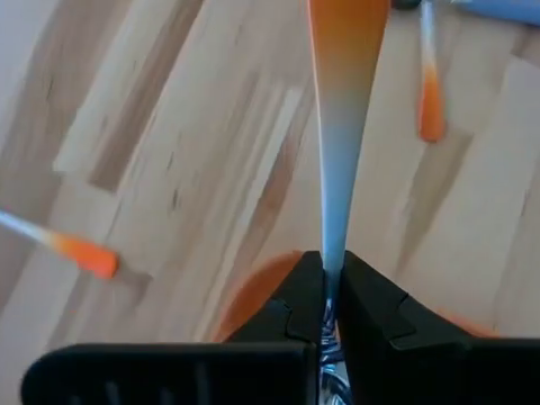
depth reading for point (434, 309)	243 millimeters.
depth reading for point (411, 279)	245 millimeters.
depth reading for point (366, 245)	246 millimeters.
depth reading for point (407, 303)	70 millimeters.
